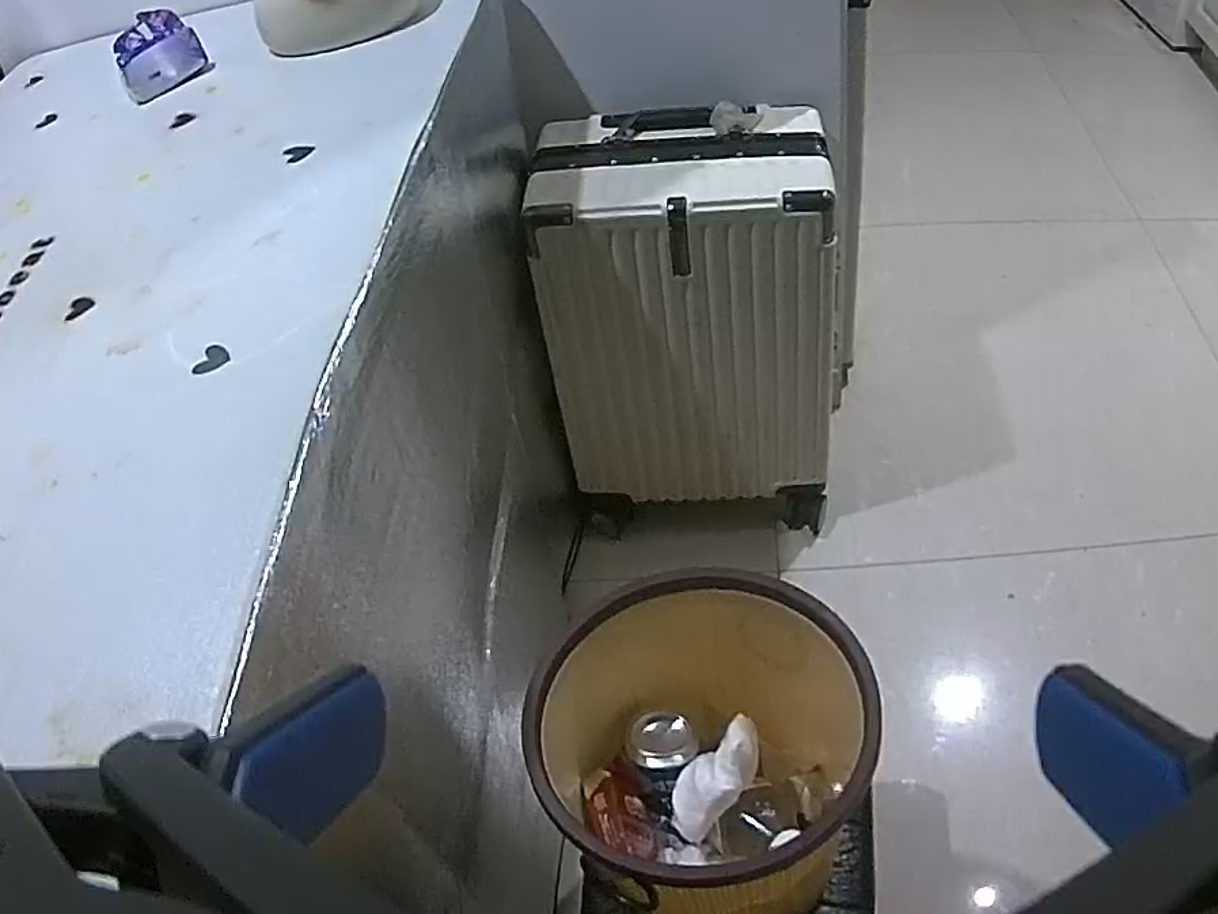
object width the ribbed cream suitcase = 13 inches.
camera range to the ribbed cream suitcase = 42 inches.
